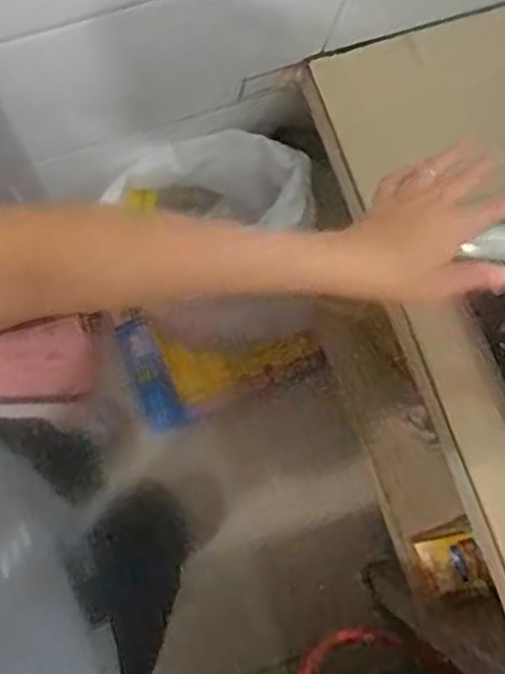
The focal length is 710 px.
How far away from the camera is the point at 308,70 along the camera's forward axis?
0.869 meters

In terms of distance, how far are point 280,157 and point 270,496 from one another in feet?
2.325

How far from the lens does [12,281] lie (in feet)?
1.257

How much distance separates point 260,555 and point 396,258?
1.001m

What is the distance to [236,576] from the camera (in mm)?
1384

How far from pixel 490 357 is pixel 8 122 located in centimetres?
57.6

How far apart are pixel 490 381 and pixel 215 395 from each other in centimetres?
64.0

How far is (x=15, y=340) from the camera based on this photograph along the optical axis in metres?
1.351

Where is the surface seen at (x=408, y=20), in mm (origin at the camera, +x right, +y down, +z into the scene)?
(191, -387, 852)

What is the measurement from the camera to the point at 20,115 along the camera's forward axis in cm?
73.4

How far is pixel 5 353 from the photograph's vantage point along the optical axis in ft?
4.435

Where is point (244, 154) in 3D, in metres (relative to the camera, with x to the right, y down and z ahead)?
(-0.012, -0.253, 0.968)

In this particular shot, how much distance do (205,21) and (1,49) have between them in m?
0.214

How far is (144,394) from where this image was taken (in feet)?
4.475

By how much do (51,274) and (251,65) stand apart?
0.532m

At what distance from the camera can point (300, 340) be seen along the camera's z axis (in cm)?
133.5

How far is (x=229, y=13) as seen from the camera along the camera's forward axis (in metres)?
0.689

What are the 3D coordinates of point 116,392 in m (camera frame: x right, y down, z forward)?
(-0.261, 0.099, 1.361)
